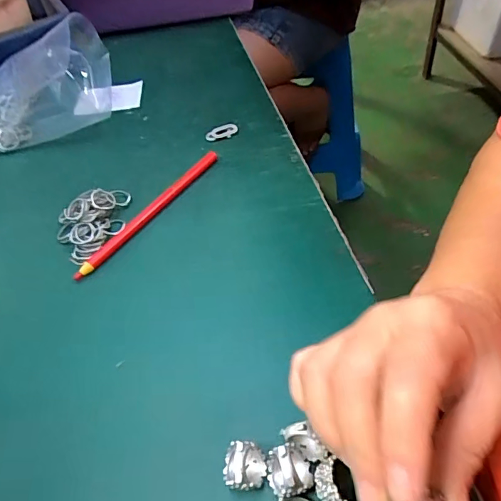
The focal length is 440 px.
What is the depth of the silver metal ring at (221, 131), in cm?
43.6
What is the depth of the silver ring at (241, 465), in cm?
23.2
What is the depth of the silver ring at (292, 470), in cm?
23.0
